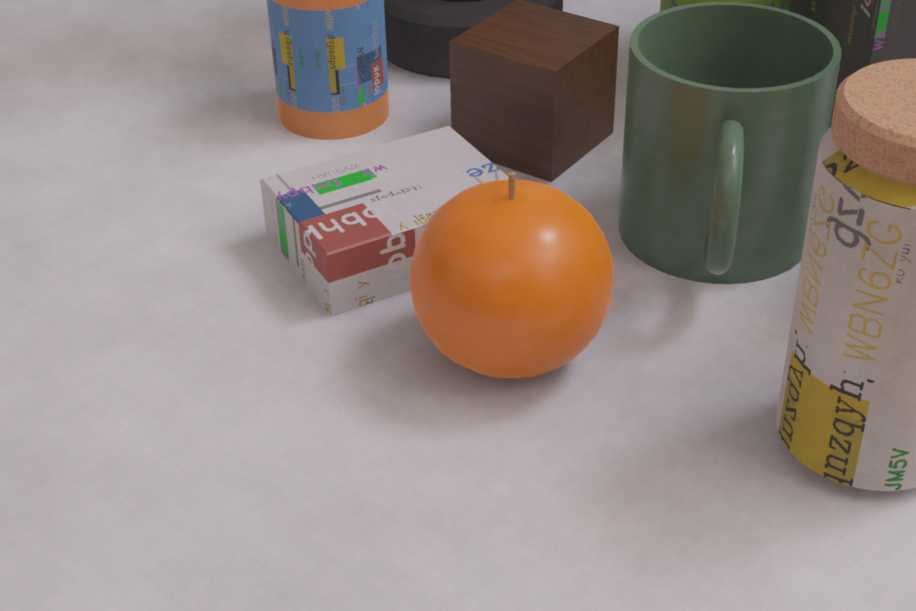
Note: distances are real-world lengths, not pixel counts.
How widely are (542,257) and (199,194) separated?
0.217m

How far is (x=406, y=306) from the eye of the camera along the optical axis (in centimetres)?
54.4

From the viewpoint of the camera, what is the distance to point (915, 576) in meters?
0.423

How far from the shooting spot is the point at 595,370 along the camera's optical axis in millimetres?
509

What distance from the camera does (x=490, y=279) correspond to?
1.515 ft

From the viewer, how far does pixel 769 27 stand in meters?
0.565

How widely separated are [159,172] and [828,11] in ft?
1.069

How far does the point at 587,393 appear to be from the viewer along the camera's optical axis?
498mm

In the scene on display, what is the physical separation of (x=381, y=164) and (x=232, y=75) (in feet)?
0.576

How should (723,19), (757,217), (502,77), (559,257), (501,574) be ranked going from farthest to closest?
(502,77) → (723,19) → (757,217) → (559,257) → (501,574)

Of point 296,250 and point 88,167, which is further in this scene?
point 88,167

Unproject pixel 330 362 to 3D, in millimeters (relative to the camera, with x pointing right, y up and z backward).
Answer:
(-49, -22, -516)

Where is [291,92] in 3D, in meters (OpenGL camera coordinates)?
(-0.080, 0.103, -0.648)

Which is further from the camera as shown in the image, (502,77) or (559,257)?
(502,77)

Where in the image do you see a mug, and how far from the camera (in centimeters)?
(728,131), 49.8 centimeters

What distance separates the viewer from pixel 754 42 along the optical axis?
1.875 feet

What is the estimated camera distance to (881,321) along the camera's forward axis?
16.05 inches
